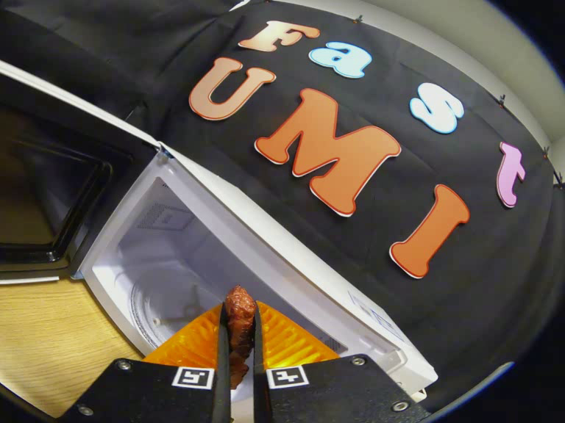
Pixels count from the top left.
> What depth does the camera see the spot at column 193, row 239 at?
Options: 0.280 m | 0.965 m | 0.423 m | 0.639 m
0.423 m
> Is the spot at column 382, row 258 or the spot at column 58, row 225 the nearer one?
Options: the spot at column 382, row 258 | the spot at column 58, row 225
the spot at column 58, row 225
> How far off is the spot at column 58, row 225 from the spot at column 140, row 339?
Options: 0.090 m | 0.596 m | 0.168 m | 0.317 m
0.168 m
